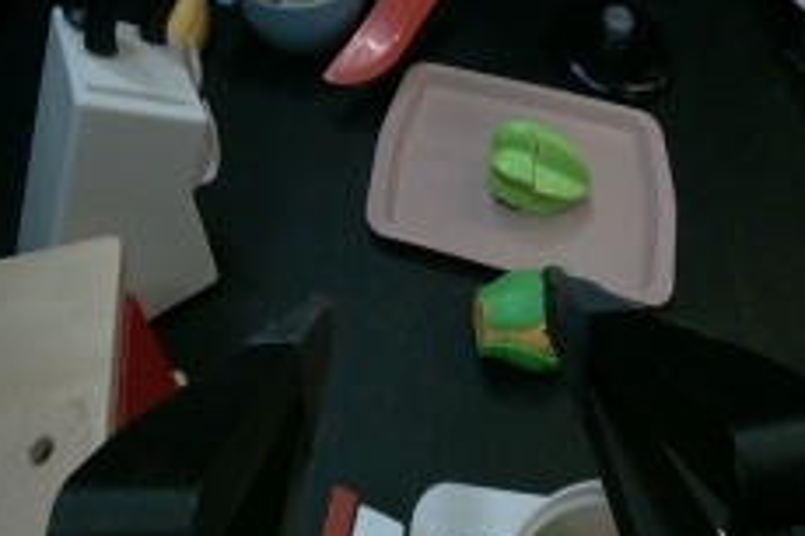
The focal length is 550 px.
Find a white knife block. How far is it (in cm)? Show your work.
Location: (124, 145)
Edges: (34, 154), (207, 179)
Span in the image = √((207 − 34)² + (179 − 154)²) = 175 px
True span ≈ 10.0 cm
Distance from the camera = focal length × true span / span in the image = 550 × 10.0 / 175 = 31.4 cm
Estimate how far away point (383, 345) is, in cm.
38.1
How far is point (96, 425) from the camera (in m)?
0.217
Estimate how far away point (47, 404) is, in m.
0.220
